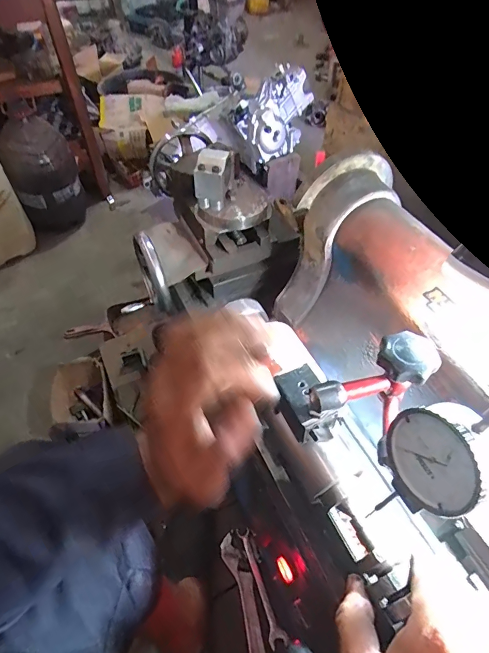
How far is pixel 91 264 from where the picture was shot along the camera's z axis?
1.434 m

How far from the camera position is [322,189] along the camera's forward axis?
1.516 ft

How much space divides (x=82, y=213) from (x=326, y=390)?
1655 mm

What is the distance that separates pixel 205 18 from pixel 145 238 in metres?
2.093

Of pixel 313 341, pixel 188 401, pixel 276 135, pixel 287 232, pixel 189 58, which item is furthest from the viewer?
pixel 189 58

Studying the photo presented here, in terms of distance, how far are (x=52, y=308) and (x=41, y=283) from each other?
96mm

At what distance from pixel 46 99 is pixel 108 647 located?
1761mm

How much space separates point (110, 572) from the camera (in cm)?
37.1

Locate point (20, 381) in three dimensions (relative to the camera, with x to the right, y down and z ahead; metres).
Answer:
(-0.704, 0.172, 1.240)

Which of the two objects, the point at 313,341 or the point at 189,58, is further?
the point at 189,58

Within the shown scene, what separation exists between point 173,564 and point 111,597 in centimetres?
46.2

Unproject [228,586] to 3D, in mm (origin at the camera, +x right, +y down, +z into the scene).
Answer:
(-31, 500, 758)

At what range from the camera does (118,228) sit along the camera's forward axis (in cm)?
178.9

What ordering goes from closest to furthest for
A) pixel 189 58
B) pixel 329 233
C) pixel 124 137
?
1. pixel 329 233
2. pixel 124 137
3. pixel 189 58

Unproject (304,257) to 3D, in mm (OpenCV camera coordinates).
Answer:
(81, -93, 536)

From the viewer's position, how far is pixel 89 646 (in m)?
0.337

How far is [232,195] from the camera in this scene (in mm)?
595

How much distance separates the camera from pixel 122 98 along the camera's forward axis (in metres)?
1.999

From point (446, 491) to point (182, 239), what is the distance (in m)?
0.546

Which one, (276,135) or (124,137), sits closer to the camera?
(276,135)

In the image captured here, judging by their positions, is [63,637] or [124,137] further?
[124,137]

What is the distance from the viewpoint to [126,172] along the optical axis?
198.4 centimetres

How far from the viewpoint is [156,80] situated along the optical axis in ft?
7.063
